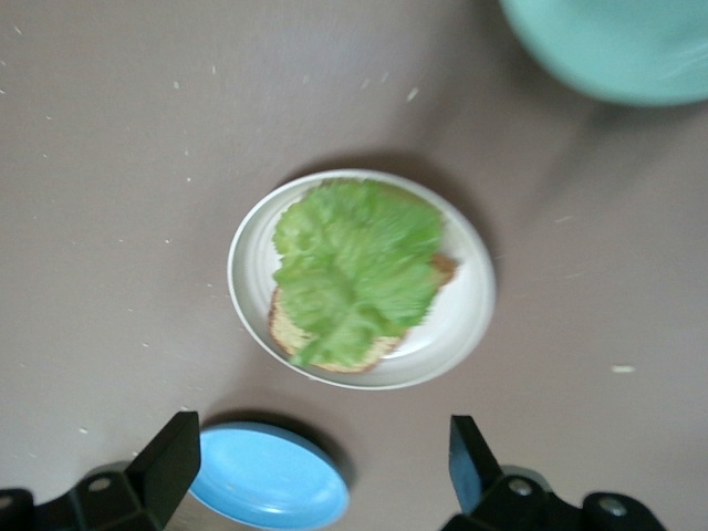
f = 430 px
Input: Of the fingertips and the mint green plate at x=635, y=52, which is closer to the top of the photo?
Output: the mint green plate at x=635, y=52
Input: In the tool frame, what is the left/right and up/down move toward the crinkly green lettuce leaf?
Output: right 1.3 centimetres, then up 6.0 centimetres
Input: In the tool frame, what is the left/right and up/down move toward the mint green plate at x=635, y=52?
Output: right 16.2 centimetres, then up 16.7 centimetres
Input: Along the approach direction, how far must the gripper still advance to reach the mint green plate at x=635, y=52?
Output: approximately 8.3 centimetres
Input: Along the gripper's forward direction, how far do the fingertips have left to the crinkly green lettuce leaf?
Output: approximately 14.3 centimetres
